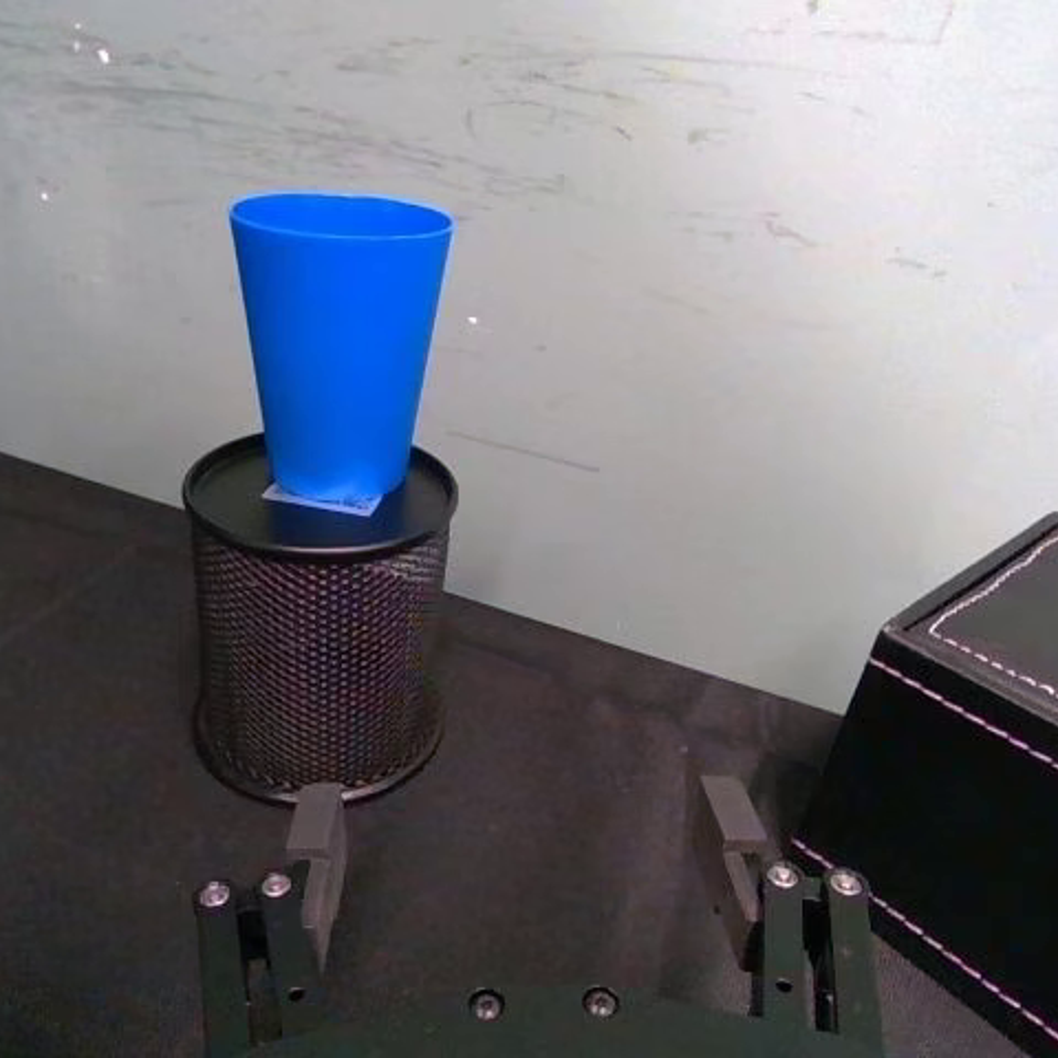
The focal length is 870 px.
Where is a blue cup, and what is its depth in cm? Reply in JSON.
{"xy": [340, 355], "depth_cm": 23.6}
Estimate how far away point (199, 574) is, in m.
0.259
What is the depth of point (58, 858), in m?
0.256
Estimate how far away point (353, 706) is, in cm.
26.4
